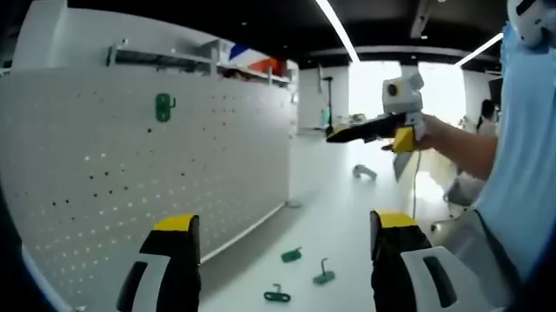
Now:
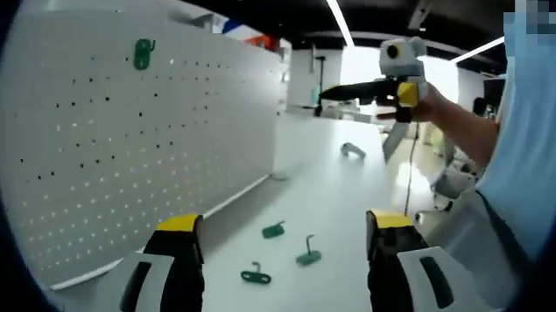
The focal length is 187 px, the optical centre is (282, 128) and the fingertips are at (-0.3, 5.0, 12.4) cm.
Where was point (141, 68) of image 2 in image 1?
[163, 120]
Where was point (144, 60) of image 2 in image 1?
[166, 114]
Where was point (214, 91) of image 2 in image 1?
[229, 132]
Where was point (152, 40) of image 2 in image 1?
[172, 97]
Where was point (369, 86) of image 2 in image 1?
[372, 125]
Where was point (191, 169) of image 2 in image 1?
[206, 201]
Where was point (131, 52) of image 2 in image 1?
[152, 107]
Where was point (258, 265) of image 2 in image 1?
[279, 286]
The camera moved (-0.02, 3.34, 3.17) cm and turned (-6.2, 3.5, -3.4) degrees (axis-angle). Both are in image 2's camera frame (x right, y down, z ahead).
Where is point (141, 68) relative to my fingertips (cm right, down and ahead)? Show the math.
Same point in image 1: (163, 120)
Lens distortion: too large to triangulate
Estimated depth: about 19.1 cm
Right of the camera: about -19.2 cm
Down from the camera: about -8.1 cm
From the fingertips = (right, down, depth) - fingertips = (-19.2, -8.1, 19.1) - (-0.3, 5.0, 12.4) = (-18.9, -13.1, 6.7) cm
Would closing now pinch that exact spot? no
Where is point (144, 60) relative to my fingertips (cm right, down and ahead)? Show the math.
Same point in image 1: (166, 114)
Lens distortion: too large to triangulate
Estimated depth: about 19.3 cm
Right of the camera: about -18.9 cm
Down from the camera: about -9.3 cm
From the fingertips = (right, down, depth) - fingertips = (-18.9, -9.3, 19.3) - (-0.3, 5.0, 12.4) = (-18.6, -14.3, 6.9) cm
Would closing now pinch that exact spot? no
